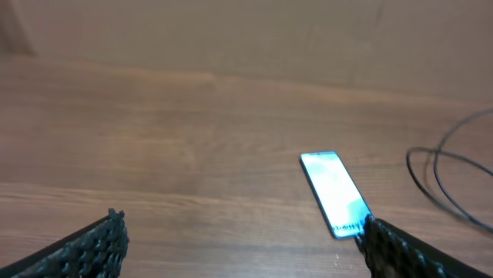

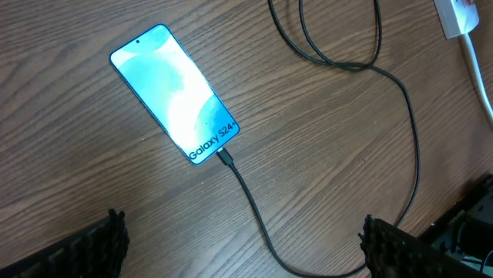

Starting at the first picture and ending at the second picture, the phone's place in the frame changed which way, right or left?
left
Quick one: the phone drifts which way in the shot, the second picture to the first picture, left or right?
right
